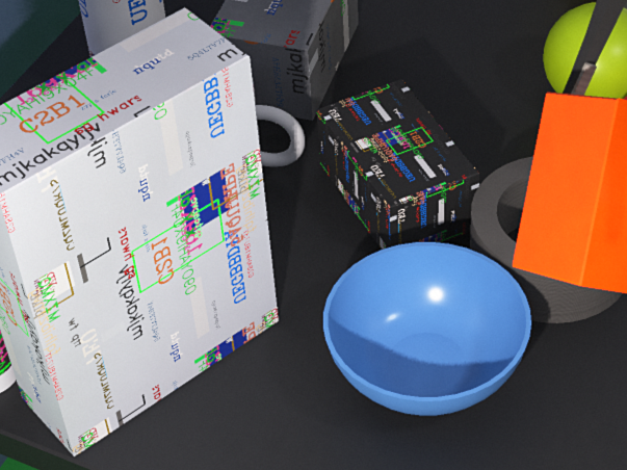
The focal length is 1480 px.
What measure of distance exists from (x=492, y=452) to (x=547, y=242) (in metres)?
0.352

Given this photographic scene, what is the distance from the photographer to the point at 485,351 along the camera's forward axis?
3.117ft

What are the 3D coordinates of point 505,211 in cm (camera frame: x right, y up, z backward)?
(13.1, 1.6, -101.1)

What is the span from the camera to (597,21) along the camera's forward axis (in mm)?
591

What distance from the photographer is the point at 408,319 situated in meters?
0.974

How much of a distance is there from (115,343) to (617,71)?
1.379ft

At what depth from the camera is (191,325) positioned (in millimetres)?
925

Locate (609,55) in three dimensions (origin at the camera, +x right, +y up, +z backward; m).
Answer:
(0.212, 0.128, -1.059)

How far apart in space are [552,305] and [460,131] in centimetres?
19.5

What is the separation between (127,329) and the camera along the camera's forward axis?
885 mm

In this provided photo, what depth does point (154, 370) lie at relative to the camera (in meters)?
0.926

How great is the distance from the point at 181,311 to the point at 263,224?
0.073m

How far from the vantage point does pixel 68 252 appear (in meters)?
0.813

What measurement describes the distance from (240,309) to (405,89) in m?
0.216

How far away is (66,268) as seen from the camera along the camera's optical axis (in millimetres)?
819

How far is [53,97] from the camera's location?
80.6cm

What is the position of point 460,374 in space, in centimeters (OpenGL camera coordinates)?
(9.3, -8.9, -94.3)
